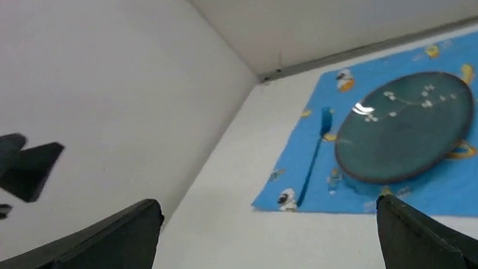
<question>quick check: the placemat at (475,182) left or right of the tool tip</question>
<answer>right</answer>
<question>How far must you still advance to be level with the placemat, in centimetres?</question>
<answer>18.1 cm</answer>
